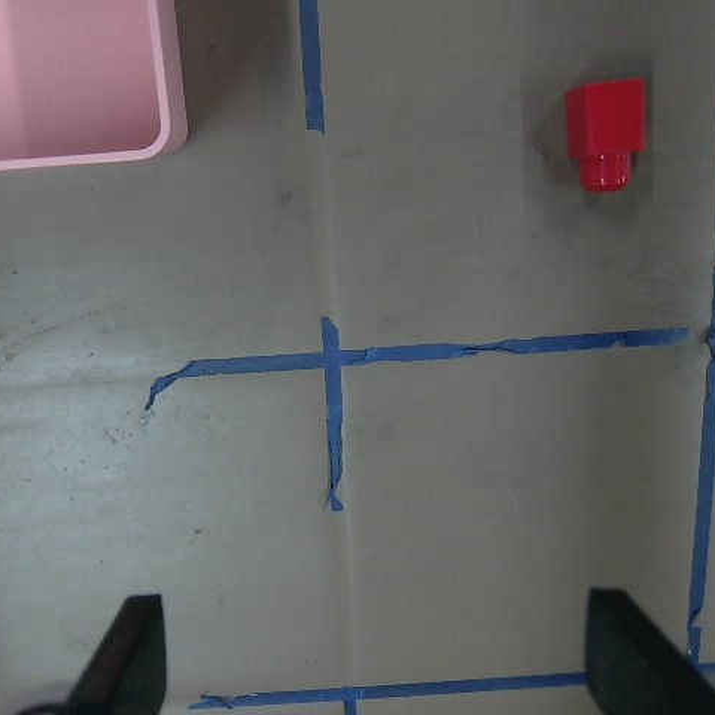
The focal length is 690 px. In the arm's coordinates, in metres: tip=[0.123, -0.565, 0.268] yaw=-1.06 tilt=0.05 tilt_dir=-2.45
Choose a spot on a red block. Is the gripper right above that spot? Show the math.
Red block: at (605, 121)
Going straight down, the gripper lands at: (336, 379)
Offset right in the image ≈ 0.145 m
Offset up in the image ≈ 0.144 m
Image right, in the arm's axes = (cos(yaw), sin(yaw)) = (cos(-1.06), sin(-1.06)) = (0.489, -0.872)
Image up, in the arm's axes = (-sin(yaw), cos(yaw)) = (0.872, 0.489)
Move = offset right × image right + offset up × image up = 0.145 × (0.489, -0.872) + 0.144 × (0.872, 0.489) = (0.196, -0.056) m
Goal = tip + move = (0.123, -0.565) + (0.196, -0.056) = (0.319, -0.621) m
Distance to move = √(0.196² + (-0.056)²) = 0.204 m
Lined up (within 0.02 m)? 0.204 ≥ 0.02, so no
